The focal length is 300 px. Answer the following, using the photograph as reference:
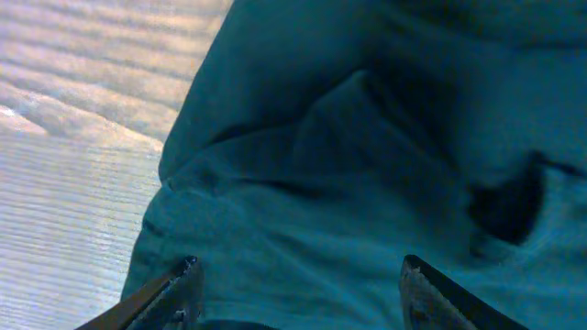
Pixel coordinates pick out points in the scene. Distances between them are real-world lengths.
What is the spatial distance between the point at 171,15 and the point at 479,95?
154 mm

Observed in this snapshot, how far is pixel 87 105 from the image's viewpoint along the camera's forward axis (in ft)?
0.511

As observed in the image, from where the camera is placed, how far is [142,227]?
0.521 feet

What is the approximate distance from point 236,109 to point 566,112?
153 millimetres

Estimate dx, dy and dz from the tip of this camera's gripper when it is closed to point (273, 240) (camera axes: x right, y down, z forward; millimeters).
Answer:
(-10, 4, 55)

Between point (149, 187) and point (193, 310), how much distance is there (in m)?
0.089

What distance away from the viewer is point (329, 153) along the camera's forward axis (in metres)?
0.145

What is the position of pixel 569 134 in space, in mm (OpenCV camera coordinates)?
(124, -14, 134)

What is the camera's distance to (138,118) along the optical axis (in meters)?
0.154

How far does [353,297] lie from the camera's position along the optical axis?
0.150 meters

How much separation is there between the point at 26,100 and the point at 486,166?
9.41 inches

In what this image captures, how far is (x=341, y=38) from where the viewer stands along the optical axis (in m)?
0.139

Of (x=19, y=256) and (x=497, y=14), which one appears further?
(x=19, y=256)

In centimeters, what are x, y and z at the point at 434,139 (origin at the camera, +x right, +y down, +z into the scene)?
(6.6, -1.2, 14.1)

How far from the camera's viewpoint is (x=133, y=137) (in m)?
0.155

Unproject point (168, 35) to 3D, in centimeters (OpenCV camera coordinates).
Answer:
(-6.4, -6.5, 14.8)

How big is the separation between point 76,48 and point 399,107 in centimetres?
16.7

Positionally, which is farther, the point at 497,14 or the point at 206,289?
the point at 206,289

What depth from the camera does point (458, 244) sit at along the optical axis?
0.143 metres

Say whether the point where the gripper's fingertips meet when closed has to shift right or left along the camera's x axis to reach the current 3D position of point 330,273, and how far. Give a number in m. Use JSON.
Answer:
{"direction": "right", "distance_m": 0.019}

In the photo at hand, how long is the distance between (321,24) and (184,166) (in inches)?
3.80

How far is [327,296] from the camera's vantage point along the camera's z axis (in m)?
0.152

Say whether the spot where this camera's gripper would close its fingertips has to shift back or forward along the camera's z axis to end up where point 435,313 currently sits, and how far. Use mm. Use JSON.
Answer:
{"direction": "back", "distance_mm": 23}

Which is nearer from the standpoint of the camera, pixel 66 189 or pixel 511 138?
pixel 511 138

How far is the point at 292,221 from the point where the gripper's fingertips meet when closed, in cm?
5.3
